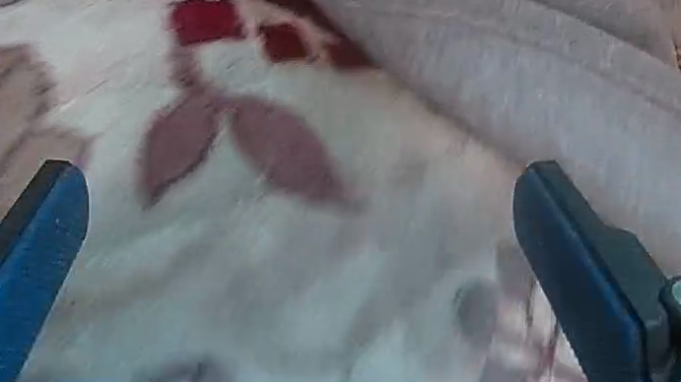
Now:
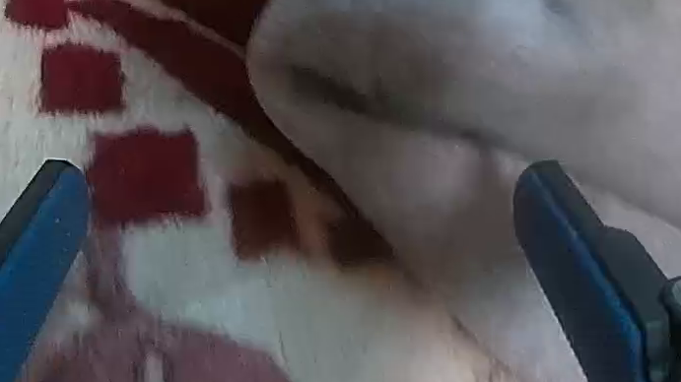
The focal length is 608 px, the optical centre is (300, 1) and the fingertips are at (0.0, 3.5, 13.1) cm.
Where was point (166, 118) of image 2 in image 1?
out of view
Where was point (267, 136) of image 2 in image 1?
out of view
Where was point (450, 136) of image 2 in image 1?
out of view
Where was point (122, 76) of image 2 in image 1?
out of view
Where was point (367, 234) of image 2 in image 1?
[354, 50]
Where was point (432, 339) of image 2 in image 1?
[413, 116]
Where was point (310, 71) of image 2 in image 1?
out of view
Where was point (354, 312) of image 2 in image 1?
[354, 98]
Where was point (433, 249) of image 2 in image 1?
[393, 40]
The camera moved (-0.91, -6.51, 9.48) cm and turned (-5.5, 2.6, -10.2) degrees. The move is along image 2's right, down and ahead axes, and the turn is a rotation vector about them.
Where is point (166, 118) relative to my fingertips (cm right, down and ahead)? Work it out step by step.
Same point in image 1: out of view, so can't triangulate
Estimated depth ≈ 15.2 cm
Right of the camera ≈ -3.5 cm
Down from the camera ≈ 3.0 cm
From the fingertips = (right, down, depth) - fingertips = (-3.5, 3.0, 15.2) - (0.0, 3.5, 13.1) = (-3.5, -0.5, 2.1) cm
Would closing now pinch that exact spot? no
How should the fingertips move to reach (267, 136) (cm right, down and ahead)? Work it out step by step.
Same point in image 1: out of view, so can't triangulate
Estimated depth ≈ 16.4 cm
Right of the camera = (x - centre x) · depth / focal length = (267 - 300) · 16.4 / 608 = -0.9 cm
Down from the camera = (y - centre y) · depth / focal length = (136 - 1) · 16.4 / 608 = 3.6 cm
From the fingertips = (right, down, depth) - fingertips = (-0.9, 3.6, 16.4) - (0.0, 3.5, 13.1) = (-0.9, 0.1, 3.3) cm
Would closing now pinch that exact spot? no
